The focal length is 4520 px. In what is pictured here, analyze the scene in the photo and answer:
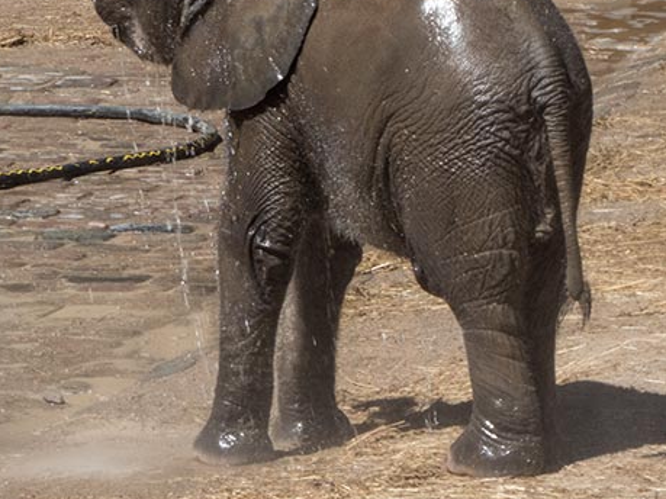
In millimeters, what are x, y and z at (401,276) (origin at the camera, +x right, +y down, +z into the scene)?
(310, 122, 20589)

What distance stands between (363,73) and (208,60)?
991 millimetres

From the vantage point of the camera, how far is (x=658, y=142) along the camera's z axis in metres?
25.7

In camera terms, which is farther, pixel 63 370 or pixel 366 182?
pixel 63 370

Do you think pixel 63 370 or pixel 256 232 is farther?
pixel 63 370

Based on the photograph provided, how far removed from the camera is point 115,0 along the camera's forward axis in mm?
15833

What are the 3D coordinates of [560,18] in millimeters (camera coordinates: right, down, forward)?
(709, -721, 14079)

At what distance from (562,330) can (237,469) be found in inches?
125

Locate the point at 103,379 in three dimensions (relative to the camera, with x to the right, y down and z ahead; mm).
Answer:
(-915, 519, 18039)

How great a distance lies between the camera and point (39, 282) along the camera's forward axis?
2075cm

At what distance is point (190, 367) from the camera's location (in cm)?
1809

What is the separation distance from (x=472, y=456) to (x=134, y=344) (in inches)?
200

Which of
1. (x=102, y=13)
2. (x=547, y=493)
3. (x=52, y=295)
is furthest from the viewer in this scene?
(x=52, y=295)

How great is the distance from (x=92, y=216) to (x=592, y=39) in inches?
423

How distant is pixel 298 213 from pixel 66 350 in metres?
4.23

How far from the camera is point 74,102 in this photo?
2898cm

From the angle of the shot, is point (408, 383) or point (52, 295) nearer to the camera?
point (408, 383)

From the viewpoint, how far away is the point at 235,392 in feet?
49.5

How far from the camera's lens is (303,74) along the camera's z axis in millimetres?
14363

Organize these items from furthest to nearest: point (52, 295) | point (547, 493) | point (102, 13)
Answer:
1. point (52, 295)
2. point (102, 13)
3. point (547, 493)

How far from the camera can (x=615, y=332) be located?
17.8 meters

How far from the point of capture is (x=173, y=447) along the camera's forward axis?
15914 millimetres

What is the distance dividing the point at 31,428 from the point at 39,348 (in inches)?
80.5
